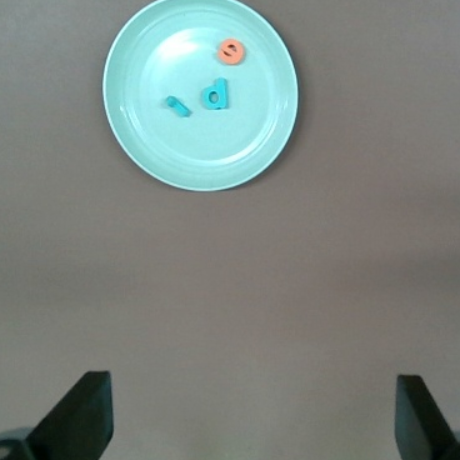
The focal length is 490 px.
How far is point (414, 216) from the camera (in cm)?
55.5
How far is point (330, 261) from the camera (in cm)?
56.9
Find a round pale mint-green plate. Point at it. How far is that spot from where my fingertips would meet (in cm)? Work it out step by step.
Where the fingertips would meet: pixel (258, 385), depth ~ 16.4 cm
Round pale mint-green plate: pixel (164, 51), depth ~ 50.2 cm
Forward = object depth - fingertip depth = 50.2 - 16.4 = 33.8 cm
Right of the fingertips ~ -12.1 cm
Down from the fingertips ~ -22.4 cm
Total distance = sqrt(forward**2 + right**2 + down**2) = sqrt(33.8**2 + (-12.1)**2 + (-22.4)**2) = 42.3 cm
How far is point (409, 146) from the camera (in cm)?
53.4
